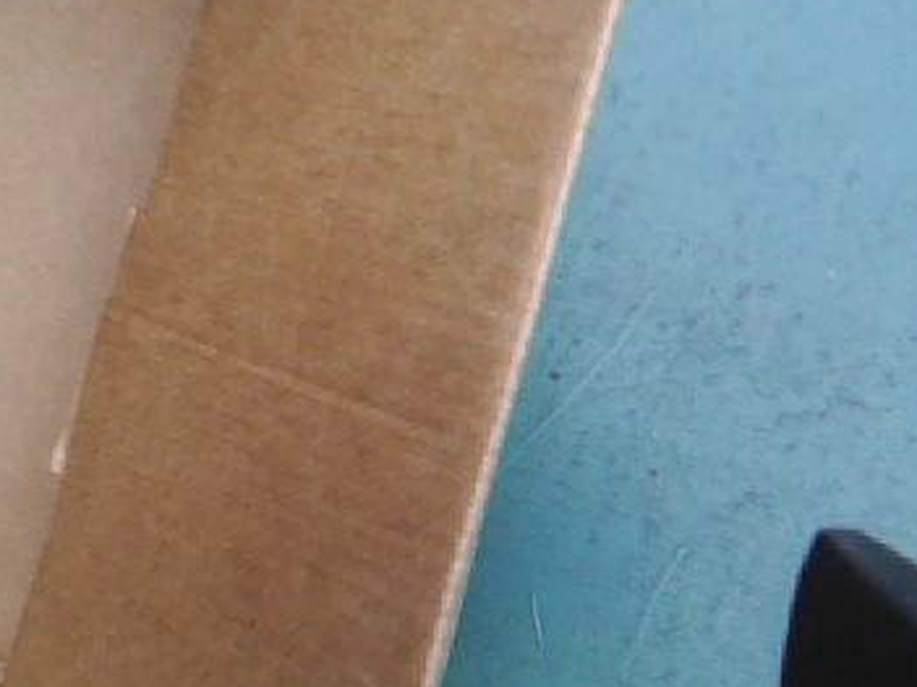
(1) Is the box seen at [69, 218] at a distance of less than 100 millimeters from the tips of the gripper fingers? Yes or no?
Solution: No
